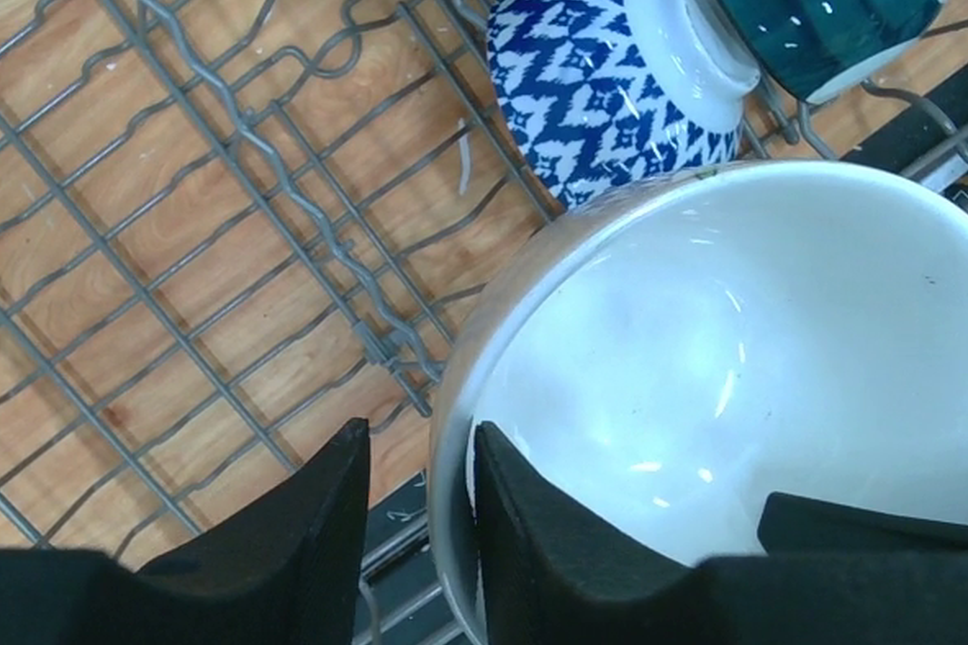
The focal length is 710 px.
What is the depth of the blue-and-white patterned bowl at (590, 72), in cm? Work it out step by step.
Real size ≈ 8.3 cm
Opposite edges: (499, 102), (734, 31)
Apparent size = √((734 - 499)² + (102 - 31)²) = 245 px
Depth = focal length × real size / apparent size = 710 × 8.3 / 245 = 24.1 cm
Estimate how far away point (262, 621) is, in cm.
5.0
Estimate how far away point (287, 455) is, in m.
0.352
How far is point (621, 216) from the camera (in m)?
0.113
